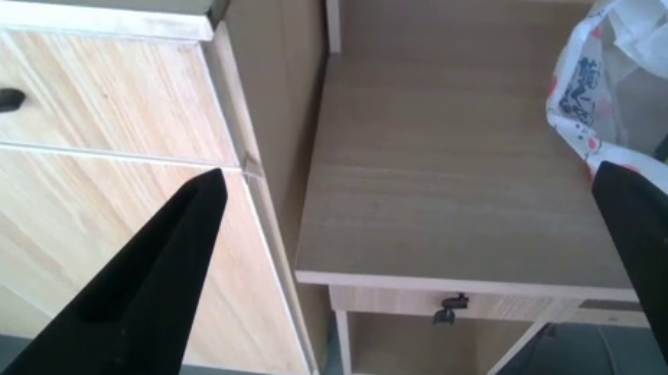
the spot at pixel column 447, row 257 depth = 481mm
the spot at pixel column 397, row 67 distance from viewpoint = 649mm
farther from camera (the spot at pixel column 316, row 320 vs the spot at pixel column 263, row 46) = the spot at pixel column 316, row 320
